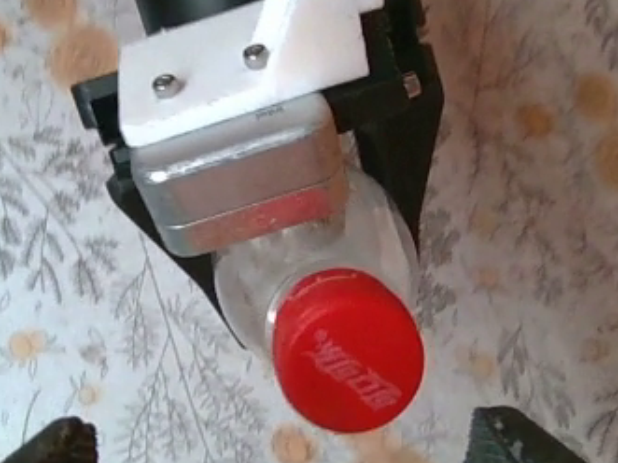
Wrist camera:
Hey, quick question: would the red cap seen at x=348, y=346 be narrow enough for the gripper if the fingers open to 3 inches? Return a boolean.
Answer: True
Relative to the red cap seen at x=348, y=346, how far left/right, up/down and forward/back is the bottle seen at x=318, y=294, using the camera's directions? Report lengths in inches.
Answer: 0.2 inches left / 0.4 inches up / 0.2 inches forward.
